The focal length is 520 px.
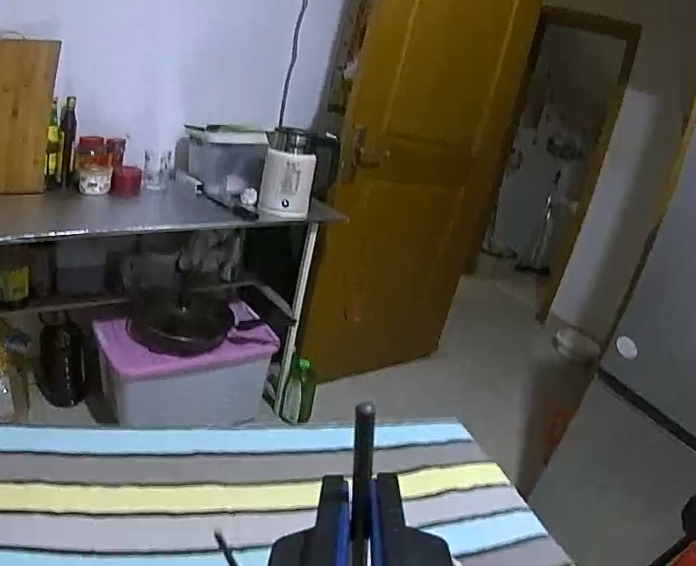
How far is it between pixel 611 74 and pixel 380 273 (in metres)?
2.35

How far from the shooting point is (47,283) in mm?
1375

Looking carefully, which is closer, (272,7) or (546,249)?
(272,7)

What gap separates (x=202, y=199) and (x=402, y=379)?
1.16m

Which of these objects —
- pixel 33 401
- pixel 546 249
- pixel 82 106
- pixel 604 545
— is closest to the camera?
pixel 604 545

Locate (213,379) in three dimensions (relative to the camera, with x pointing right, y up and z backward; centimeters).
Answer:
(-39.1, -27.4, -147.3)

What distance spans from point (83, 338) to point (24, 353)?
8.21 inches

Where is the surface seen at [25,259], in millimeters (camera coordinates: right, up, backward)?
(-919, 96, -1297)

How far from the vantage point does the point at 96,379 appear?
1.58 metres

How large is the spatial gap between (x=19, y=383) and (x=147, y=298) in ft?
1.62

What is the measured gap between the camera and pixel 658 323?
109.4 cm

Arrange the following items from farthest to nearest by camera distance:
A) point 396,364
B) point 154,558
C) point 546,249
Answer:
point 546,249
point 396,364
point 154,558

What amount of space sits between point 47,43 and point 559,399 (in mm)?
2494

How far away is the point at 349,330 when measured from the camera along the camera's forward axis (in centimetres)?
195.4

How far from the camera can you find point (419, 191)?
1883 millimetres

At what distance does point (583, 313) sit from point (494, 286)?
761 mm

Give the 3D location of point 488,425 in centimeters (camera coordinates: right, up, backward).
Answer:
(56.7, -56.5, -199.5)

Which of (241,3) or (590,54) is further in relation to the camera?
(590,54)

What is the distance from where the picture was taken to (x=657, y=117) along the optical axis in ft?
8.09

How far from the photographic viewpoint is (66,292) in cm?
141.8

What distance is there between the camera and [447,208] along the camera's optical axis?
2.03 metres

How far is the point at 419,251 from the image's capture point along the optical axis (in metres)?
2.04

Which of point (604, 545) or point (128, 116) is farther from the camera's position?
point (128, 116)
